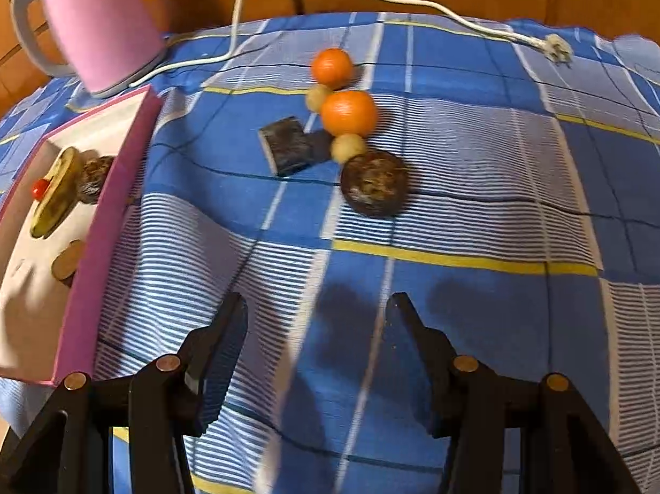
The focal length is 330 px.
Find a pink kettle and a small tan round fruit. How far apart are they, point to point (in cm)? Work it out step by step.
Pink kettle: pixel (110, 42), depth: about 33.7 cm
Small tan round fruit: pixel (348, 146), depth: about 21.2 cm
Difference in the image plane: about 35.1 cm
Depth difference = 33.7 - 21.2 = 12.5 cm
Distance = sqrt(difference in the image plane^2 + depth difference^2) = sqrt(35.1^2 + 12.5^2) = 37.3 cm
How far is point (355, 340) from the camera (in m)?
0.15
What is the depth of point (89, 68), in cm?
35.1
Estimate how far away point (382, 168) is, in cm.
18.8
